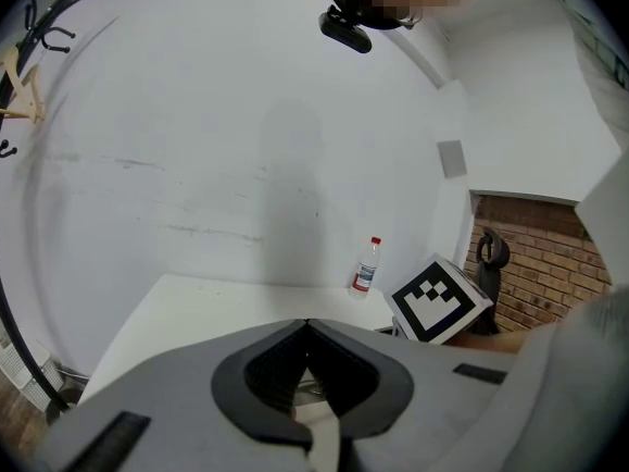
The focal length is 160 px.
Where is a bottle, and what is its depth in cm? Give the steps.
Location: (366, 269)
Edges: (356, 297), (377, 237)
Apparent size = √((377 − 356)² + (297 − 237)²) = 64 px
Physical size ≈ 23.0 cm
Depth = focal length × physical size ÷ apparent size = 160 × 23.0 ÷ 64 = 57.5 cm
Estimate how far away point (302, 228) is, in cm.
54.1
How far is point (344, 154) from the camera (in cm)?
55.3
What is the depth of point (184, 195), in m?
0.385
